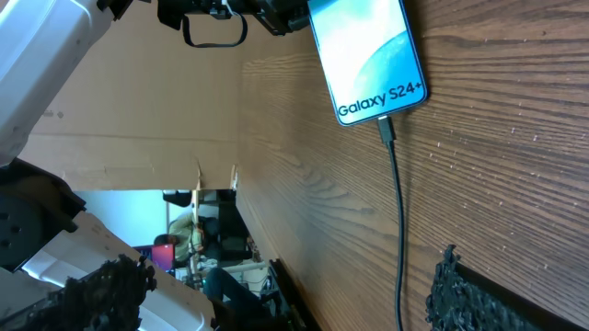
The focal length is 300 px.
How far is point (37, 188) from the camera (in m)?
0.282
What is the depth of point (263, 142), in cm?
64.1
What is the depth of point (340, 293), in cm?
34.9
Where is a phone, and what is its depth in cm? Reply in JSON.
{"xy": [361, 28], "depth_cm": 25.2}
